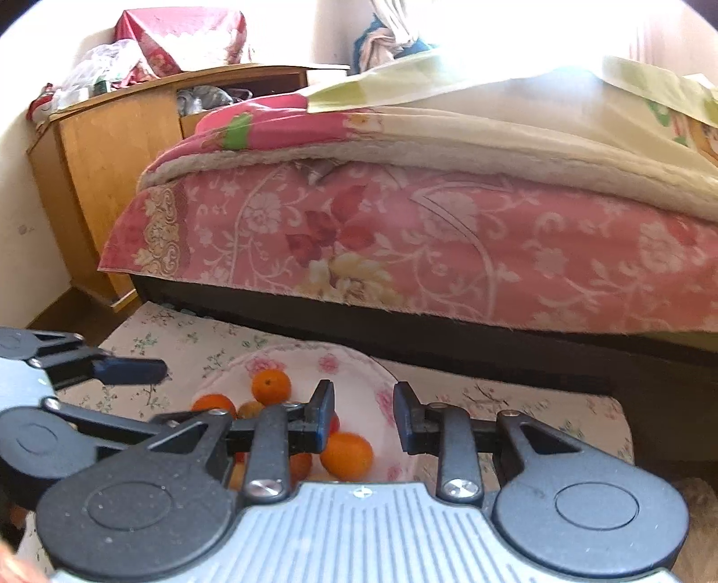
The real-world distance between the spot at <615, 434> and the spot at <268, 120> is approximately 0.388 metres.
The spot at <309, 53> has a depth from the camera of 1.832 metres.
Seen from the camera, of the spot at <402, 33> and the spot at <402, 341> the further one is the spot at <402, 33>.
